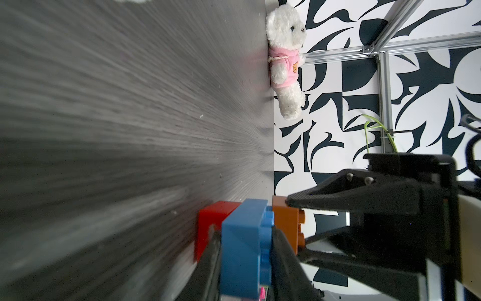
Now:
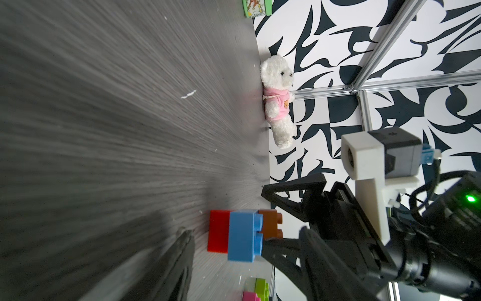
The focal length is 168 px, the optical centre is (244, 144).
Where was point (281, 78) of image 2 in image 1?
[291, 34]
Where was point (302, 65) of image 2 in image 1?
[316, 20]
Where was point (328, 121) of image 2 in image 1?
[340, 89]
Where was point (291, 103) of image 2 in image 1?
[300, 68]
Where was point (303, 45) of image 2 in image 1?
out of view
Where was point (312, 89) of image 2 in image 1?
[325, 52]
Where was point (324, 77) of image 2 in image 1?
[340, 36]
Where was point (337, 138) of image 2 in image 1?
[350, 108]
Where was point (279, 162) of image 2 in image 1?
[284, 134]
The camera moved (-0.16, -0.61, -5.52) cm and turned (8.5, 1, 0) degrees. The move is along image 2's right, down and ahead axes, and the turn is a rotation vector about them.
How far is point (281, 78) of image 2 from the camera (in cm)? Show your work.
Same point in image 1: (291, 34)
Lens distortion: small, but non-square pixels can throw off triangulation
Depth by eye ≈ 57.1 cm
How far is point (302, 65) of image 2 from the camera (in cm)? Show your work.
Same point in image 1: (316, 20)
Lens distortion: small, but non-square pixels can throw off triangulation
Depth by eye ≈ 67.3 cm
